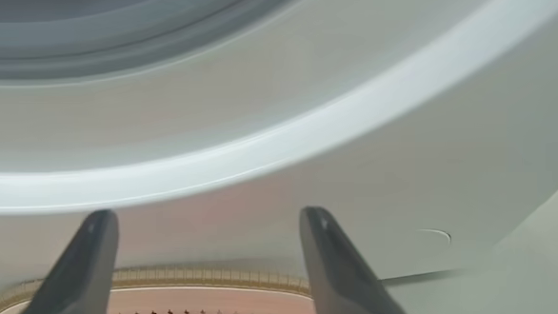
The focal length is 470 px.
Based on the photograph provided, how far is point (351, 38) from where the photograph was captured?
7.85 inches

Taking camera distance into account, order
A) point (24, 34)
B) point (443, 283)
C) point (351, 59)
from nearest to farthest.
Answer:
point (24, 34)
point (351, 59)
point (443, 283)

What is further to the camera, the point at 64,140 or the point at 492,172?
the point at 492,172

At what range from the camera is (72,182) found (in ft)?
0.74

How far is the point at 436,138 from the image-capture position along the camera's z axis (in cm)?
24.7

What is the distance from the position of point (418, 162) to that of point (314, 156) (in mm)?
65

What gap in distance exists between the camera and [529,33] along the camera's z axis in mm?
195

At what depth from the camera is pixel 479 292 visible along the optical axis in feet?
1.49

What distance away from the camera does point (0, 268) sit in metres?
0.27

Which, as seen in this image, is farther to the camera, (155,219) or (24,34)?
(155,219)

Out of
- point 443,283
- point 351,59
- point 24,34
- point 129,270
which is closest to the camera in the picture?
point 24,34

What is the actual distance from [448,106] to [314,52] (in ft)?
0.23

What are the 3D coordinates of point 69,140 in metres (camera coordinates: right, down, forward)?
(-0.100, -0.008, 0.211)

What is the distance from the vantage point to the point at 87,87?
0.19 m

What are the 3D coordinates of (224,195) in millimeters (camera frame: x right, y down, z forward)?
(-28, 21, 243)

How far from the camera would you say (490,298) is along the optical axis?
451 millimetres

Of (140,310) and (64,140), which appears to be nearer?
(64,140)

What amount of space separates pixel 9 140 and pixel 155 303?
15.7cm

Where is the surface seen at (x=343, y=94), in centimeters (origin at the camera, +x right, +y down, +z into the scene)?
(2.9, -2.9, 22.0)

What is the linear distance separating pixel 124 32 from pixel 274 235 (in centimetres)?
17.0

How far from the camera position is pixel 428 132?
0.24 metres

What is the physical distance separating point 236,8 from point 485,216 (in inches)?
10.78

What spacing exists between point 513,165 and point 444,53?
0.420 feet
